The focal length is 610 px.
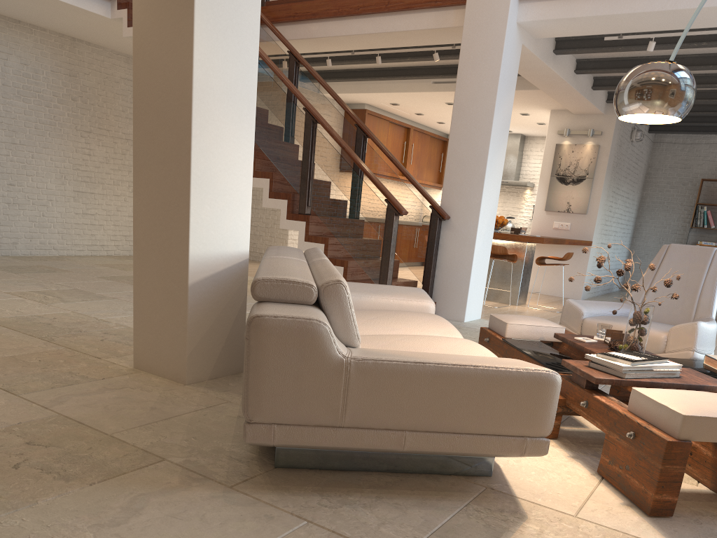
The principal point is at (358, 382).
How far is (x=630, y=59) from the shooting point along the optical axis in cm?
713

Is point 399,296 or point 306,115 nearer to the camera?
point 399,296

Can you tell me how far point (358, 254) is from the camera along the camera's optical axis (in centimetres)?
583

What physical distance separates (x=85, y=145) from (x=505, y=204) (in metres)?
8.15

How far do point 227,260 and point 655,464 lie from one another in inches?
92.2

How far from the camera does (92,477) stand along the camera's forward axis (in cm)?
216

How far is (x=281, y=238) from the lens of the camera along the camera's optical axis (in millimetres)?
10361

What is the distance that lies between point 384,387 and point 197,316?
61.9 inches

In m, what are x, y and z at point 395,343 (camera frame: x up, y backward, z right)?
(0.18, -2.82, 0.17)

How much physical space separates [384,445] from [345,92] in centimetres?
913

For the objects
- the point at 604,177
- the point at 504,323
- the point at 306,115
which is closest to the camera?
the point at 504,323

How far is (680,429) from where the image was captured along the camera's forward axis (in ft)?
7.25

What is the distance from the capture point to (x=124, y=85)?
8870mm

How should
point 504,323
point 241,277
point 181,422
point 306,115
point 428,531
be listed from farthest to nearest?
point 306,115
point 504,323
point 241,277
point 181,422
point 428,531

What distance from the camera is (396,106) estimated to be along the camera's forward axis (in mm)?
10548

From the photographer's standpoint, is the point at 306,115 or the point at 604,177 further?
the point at 604,177

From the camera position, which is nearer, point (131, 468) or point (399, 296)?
point (131, 468)

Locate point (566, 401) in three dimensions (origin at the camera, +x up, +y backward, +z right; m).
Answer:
(-0.09, -2.98, 1.01)

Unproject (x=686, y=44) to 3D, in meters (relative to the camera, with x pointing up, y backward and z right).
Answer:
(3.35, -6.05, 3.25)

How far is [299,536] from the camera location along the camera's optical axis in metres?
1.91

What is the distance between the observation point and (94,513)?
192 cm

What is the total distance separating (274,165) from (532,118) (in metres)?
5.83

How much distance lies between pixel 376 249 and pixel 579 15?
274 cm
